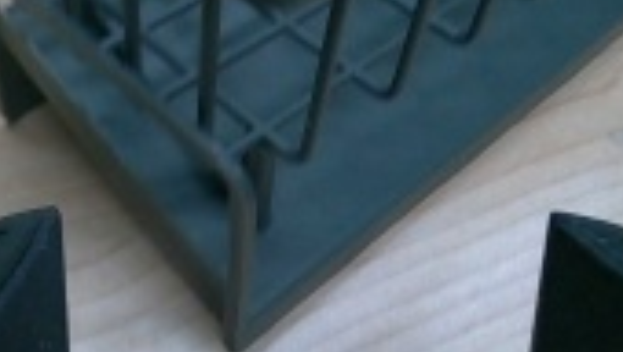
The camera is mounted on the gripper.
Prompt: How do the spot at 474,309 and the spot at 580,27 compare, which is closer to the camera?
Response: The spot at 474,309

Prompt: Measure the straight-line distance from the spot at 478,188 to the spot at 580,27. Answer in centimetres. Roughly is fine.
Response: 6 centimetres

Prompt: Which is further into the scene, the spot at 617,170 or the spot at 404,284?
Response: The spot at 617,170

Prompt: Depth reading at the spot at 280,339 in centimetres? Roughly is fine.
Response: 19 centimetres

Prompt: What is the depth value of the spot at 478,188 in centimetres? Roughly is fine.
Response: 22 centimetres

